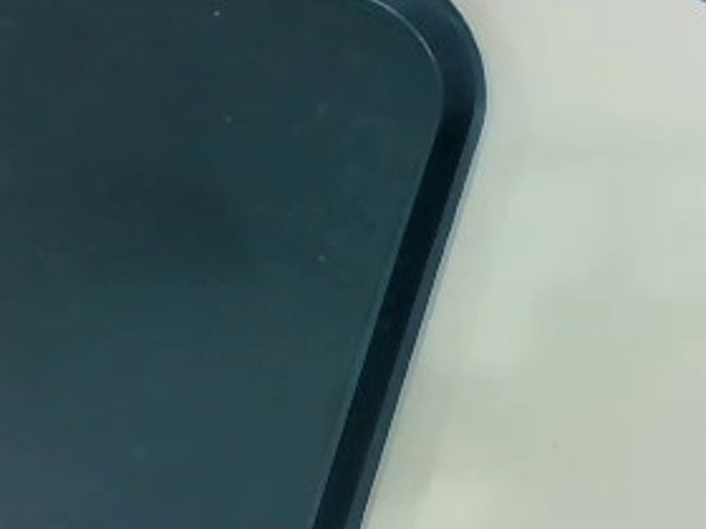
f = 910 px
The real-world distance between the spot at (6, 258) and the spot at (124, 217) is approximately 4.5 cm.
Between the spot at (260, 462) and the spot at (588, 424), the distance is 12.1 cm.
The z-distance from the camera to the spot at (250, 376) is 30.9 cm.
